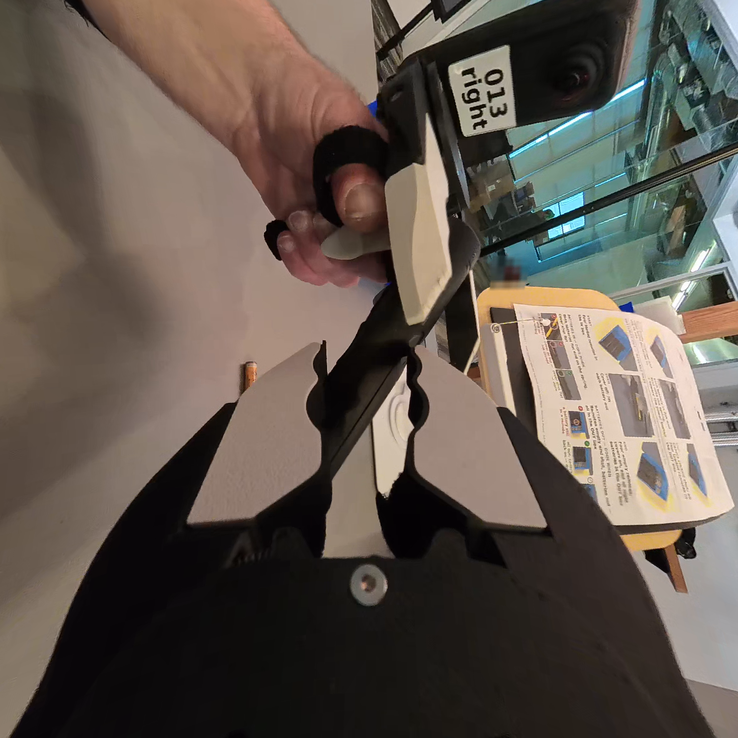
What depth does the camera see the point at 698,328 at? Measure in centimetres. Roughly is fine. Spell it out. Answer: Two hundred three centimetres.
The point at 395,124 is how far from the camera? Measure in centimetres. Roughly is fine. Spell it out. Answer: Twelve centimetres.
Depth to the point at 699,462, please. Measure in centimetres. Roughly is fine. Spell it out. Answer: Forty-three centimetres.
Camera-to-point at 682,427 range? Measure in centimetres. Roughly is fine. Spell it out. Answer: Forty-three centimetres.
